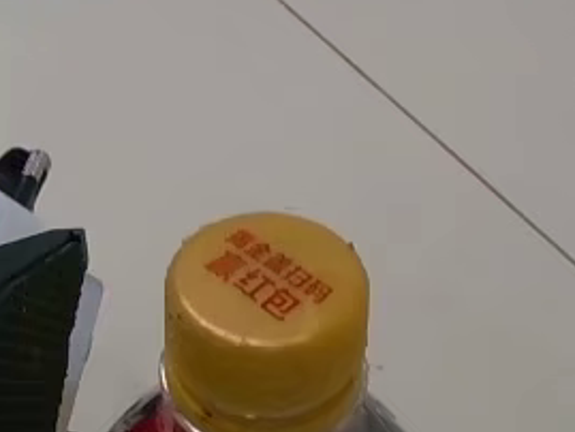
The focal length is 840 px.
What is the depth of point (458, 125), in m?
0.444
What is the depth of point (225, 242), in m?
0.106
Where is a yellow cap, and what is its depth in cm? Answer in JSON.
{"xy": [268, 291], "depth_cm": 10.0}
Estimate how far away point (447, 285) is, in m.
0.342
